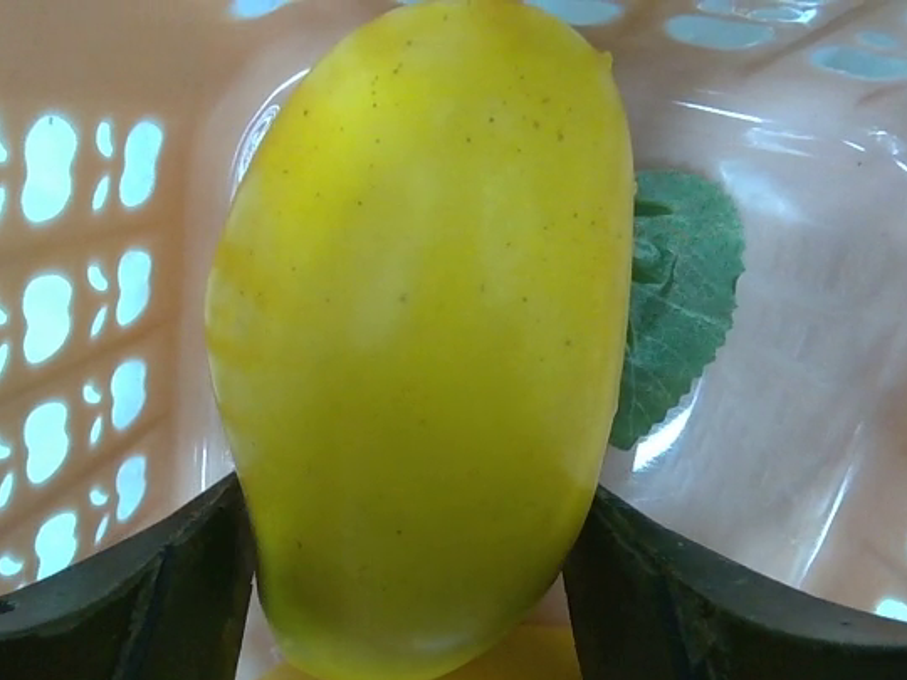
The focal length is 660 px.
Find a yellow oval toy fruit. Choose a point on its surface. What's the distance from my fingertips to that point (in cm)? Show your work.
Where the fingertips would meet: at (409, 488), depth ≈ 14.9 cm
Yellow oval toy fruit: at (417, 294), depth ≈ 9.0 cm
Forward = object depth - fingertip depth = 9.0 - 14.9 = -5.9 cm
Right of the fingertips ≈ 0.1 cm
Down from the fingertips ≈ -3.4 cm
Straight-line distance = √(forward² + right² + down²) = √((-5.9)² + 0.1² + (-3.4)²) = 6.8 cm
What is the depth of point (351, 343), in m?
0.094
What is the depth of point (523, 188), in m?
0.088
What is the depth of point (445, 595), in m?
0.113
